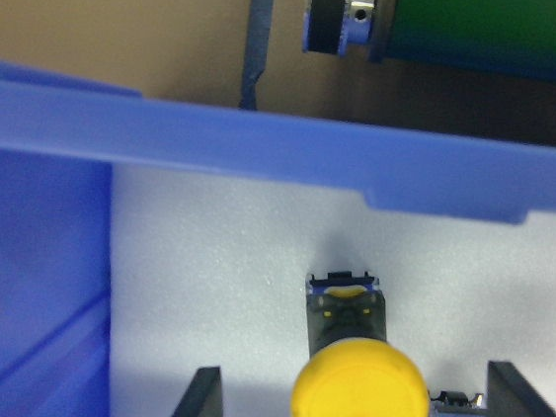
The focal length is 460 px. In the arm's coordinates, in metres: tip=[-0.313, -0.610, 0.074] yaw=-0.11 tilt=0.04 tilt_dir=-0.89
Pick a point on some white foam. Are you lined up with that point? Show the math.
White foam: at (213, 253)
Going straight down, the gripper lands at: (351, 376)
Offset right in the picture ≈ -0.055 m
Offset up in the picture ≈ 0.035 m
Picture right, in the arm's axes = (cos(yaw), sin(yaw)) = (cos(-0.11), sin(-0.11)) = (0.994, -0.110)
Picture up, in the arm's axes = (-sin(yaw), cos(yaw)) = (0.110, 0.994)
Move = offset right · picture right + offset up · picture up = -0.055 · (0.994, -0.110) + 0.035 · (0.110, 0.994) = (-0.051, 0.041) m
Goal = tip + move = (-0.313, -0.610) + (-0.051, 0.041) = (-0.364, -0.569) m
Length of the move = √((-0.051)² + 0.041²) = 0.065 m
Lined up (within 0.02 m)? 0.065 ≥ 0.02, so no
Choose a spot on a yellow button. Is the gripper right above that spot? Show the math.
Yellow button: at (360, 393)
Going straight down, the gripper lands at: (351, 376)
Offset right in the picture ≈ 0.000 m
Offset up in the picture ≈ 0.013 m, after correcting for the viewing angle (in raw pixels, the point is below the landing spot)
Picture right, in the arm's axes = (cos(yaw), sin(yaw)) = (cos(-0.11), sin(-0.11)) = (0.994, -0.110)
Picture up, in the arm's axes = (-sin(yaw), cos(yaw)) = (0.110, 0.994)
Move = offset right · picture right + offset up · picture up = 0.000 · (0.994, -0.110) + 0.013 · (0.110, 0.994) = (0.001, 0.013) m
Goal = tip + move = (-0.313, -0.610) + (0.001, 0.013) = (-0.312, -0.597) m
Length of the move = √(0.001² + 0.013²) = 0.013 m
Lined up (within 0.02 m)? 0.013 < 0.02, so yes
